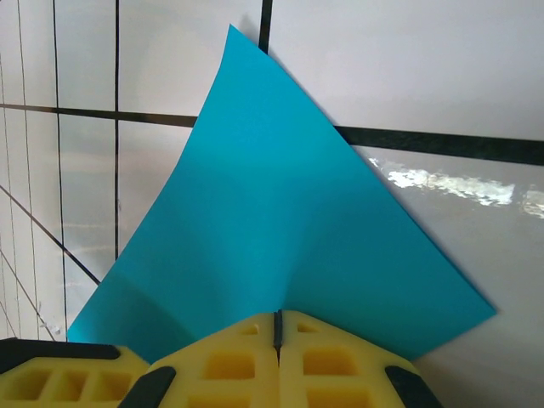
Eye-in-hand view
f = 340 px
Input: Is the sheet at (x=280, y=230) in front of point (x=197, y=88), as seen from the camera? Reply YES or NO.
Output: YES.
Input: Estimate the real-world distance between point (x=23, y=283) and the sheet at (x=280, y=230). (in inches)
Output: 16.1 inches
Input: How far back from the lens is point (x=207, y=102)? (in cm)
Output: Estimated at 11.0 centimetres.
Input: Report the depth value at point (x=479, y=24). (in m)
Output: Its depth is about 0.058 metres.
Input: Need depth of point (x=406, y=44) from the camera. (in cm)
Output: Roughly 6.7 centimetres from the viewpoint.
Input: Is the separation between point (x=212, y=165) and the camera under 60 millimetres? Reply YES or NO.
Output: NO.
